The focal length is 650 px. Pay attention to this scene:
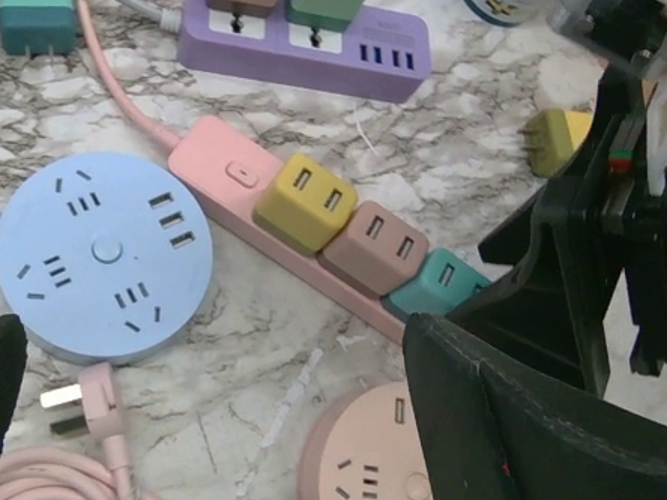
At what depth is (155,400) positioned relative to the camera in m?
0.33

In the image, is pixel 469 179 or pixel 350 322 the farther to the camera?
pixel 469 179

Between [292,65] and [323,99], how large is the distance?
0.04 metres

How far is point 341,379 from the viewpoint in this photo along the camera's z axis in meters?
0.37

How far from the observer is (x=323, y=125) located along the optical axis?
0.42 metres

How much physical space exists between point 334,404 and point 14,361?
0.786 ft

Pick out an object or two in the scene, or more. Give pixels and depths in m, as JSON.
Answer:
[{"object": "purple strip", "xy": [302, 41], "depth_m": 0.394}, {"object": "pink round socket", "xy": [370, 487], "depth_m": 0.327}, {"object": "blue round socket", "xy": [104, 254], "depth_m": 0.311}, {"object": "loose pink plug", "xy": [102, 404], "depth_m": 0.285}]

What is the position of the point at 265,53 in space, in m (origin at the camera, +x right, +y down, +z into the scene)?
(-0.041, -0.117, 0.385)

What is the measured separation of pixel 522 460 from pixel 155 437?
263mm

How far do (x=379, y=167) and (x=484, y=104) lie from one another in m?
0.10

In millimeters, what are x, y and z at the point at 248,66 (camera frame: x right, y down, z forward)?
(-53, -113, 396)

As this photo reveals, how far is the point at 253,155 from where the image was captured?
360 mm

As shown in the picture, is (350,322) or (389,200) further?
(389,200)

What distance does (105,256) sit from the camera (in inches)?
12.26

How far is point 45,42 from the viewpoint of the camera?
35.2 centimetres

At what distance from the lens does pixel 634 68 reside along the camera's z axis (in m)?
0.22

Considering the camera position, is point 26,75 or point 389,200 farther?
point 389,200

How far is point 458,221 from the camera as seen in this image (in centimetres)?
43.2
